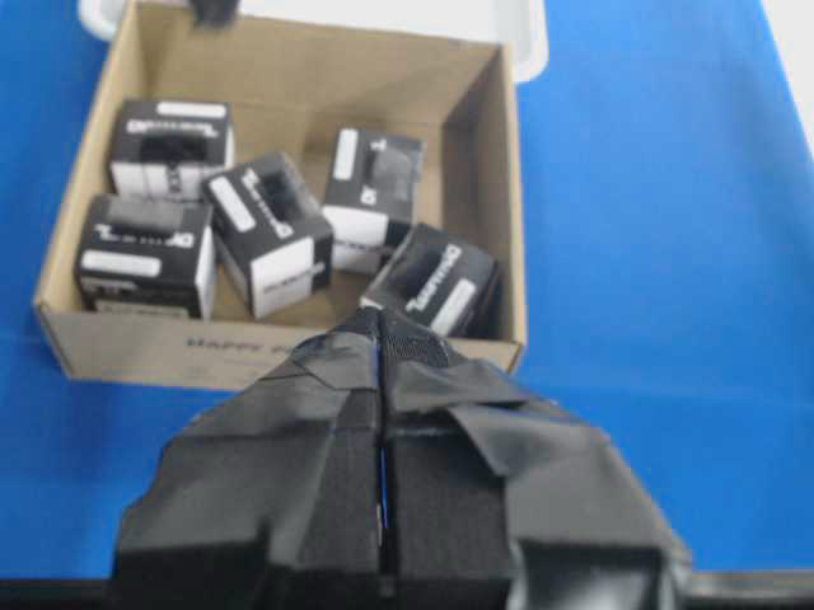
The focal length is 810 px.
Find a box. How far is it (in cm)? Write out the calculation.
Position in the image: (275, 238)
Opposite edges: (239, 166), (302, 298)
Span in the image = √((302 − 239)² + (298 − 166)²) = 146 px
True span ≈ 7.8 cm
Depth = focal length × true span / span in the image = 810 × 7.8 / 146 = 43.3 cm
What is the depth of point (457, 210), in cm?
49.7
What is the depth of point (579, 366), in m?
0.447
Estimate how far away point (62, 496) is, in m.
0.377
